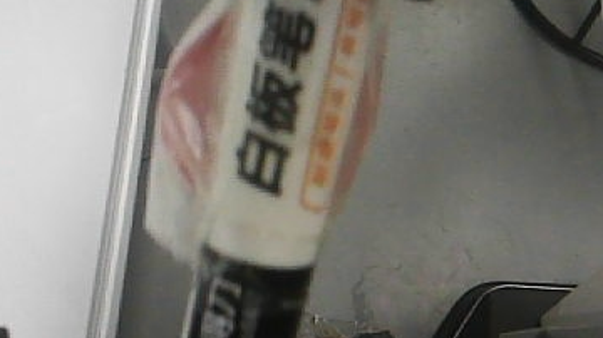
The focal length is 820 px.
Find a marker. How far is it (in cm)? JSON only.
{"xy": [307, 10], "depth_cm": 10.0}
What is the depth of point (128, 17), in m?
0.407
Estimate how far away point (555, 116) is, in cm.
111.6
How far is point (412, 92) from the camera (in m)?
1.133
